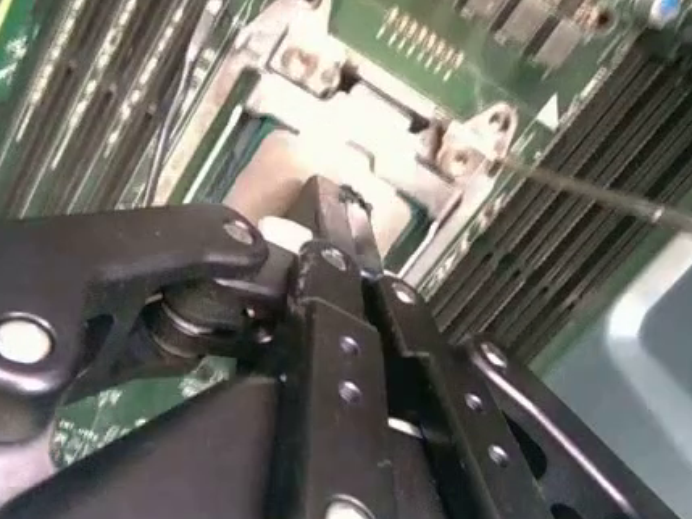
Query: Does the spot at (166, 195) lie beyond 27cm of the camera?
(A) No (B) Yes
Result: (A) No
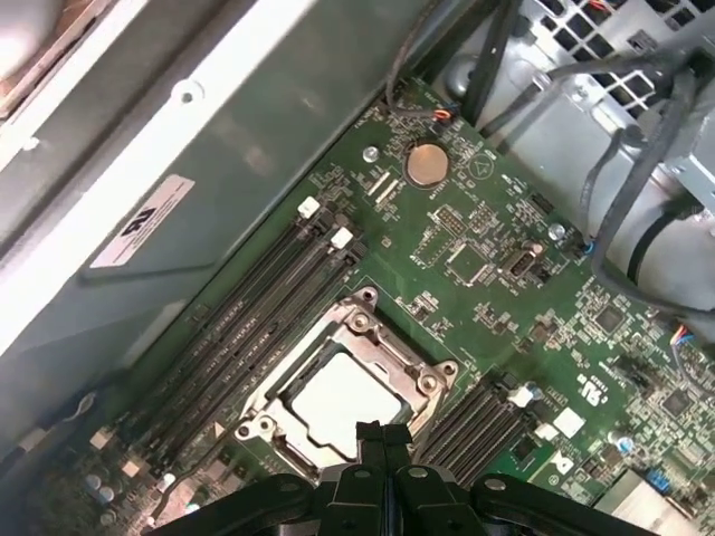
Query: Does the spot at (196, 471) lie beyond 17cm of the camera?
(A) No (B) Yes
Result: (B) Yes
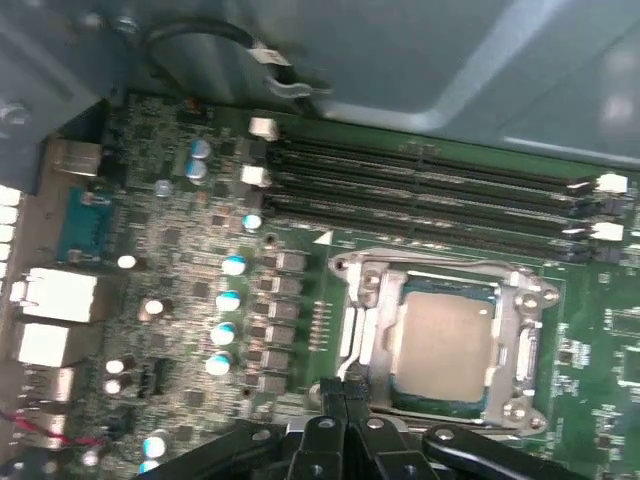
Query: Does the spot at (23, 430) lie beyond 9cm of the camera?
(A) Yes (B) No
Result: (A) Yes
